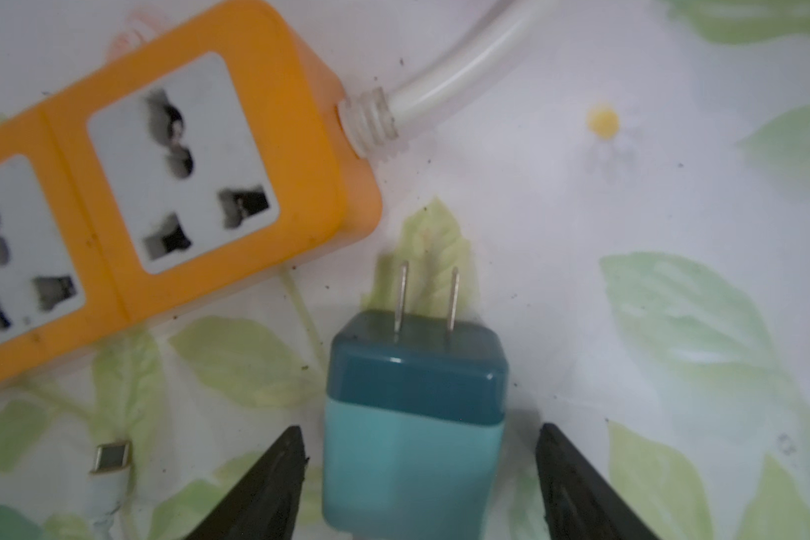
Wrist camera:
- Q: how far are the fingertips from the teal charger plug at (413,434)?
1: 21 mm 2: 35 mm
- 1
- Horizontally speaking, is the orange power strip at (164,186) right of the tool tip?
1: No 2: Yes
- 1
- Using the camera on my hand, how far up or down is the orange power strip at (164,186) from where I point?
1: 69 mm down 2: 69 mm up
- 2
